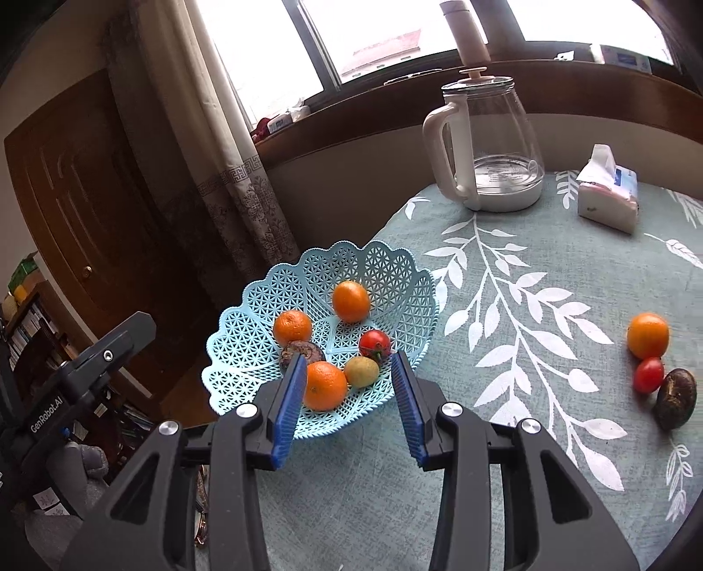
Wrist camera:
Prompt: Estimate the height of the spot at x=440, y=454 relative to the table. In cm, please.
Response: 11.1 cm

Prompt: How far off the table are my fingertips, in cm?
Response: 8.5 cm

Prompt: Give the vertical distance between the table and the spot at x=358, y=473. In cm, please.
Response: 0.0 cm

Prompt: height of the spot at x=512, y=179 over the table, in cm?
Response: 3.7 cm

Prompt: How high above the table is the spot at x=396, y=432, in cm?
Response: 0.0 cm

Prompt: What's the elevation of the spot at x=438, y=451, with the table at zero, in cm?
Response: 11.1 cm

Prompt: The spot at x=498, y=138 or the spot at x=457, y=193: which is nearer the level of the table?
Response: The spot at x=457, y=193

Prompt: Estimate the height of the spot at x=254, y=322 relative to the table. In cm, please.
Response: 2.8 cm

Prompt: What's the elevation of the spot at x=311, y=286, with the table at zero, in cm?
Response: 1.9 cm

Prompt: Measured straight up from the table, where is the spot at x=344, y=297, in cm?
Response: 2.8 cm

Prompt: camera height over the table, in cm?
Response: 19.1 cm

